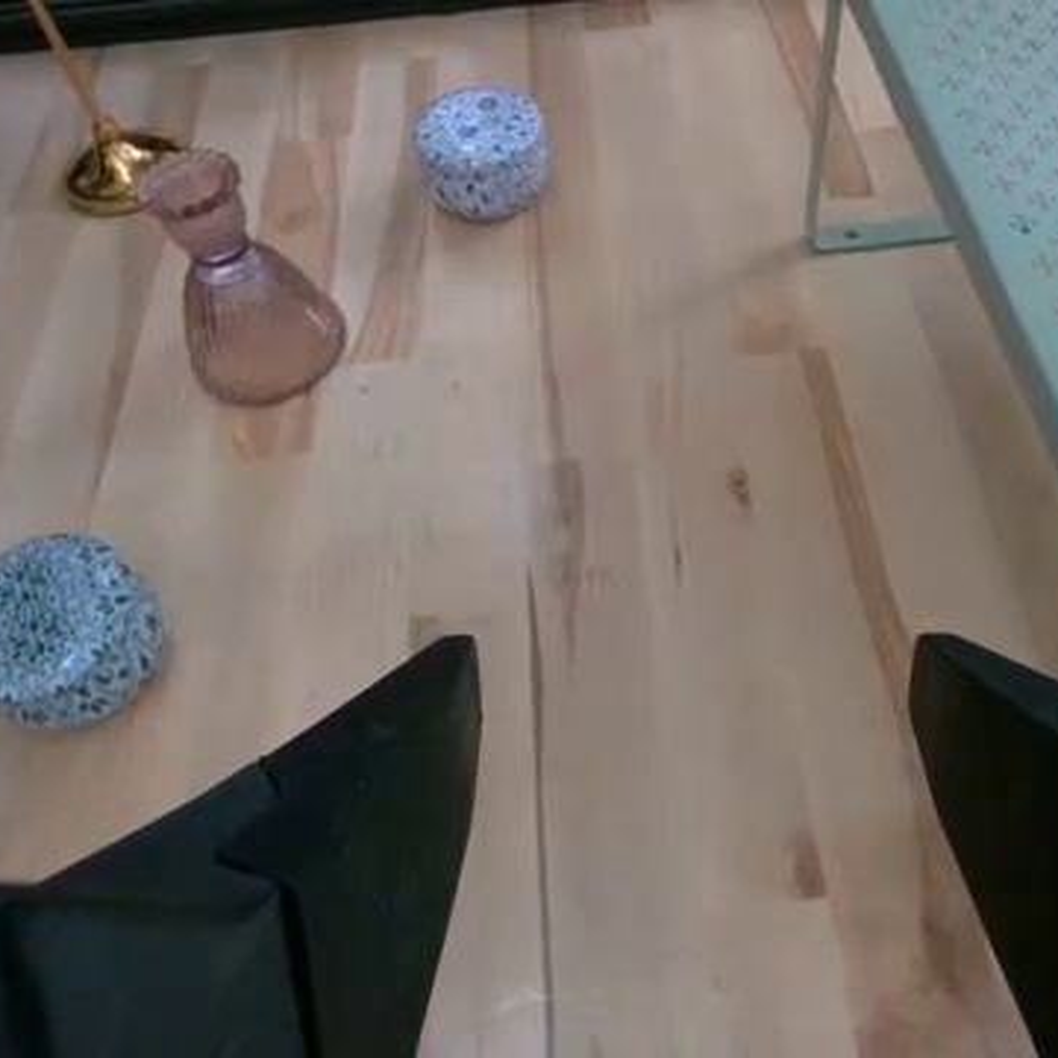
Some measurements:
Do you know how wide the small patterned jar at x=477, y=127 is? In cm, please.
The small patterned jar at x=477, y=127 measures 5.8 cm across.
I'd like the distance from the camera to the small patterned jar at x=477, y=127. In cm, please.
The camera is separated from the small patterned jar at x=477, y=127 by 44.4 cm.
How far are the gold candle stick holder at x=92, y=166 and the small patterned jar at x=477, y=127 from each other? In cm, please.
Measured in 3D, the distance from the gold candle stick holder at x=92, y=166 to the small patterned jar at x=477, y=127 is 22.0 cm.
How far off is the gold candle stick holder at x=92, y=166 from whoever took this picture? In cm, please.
From the viewpoint of this photo, the gold candle stick holder at x=92, y=166 is 49.9 cm away.
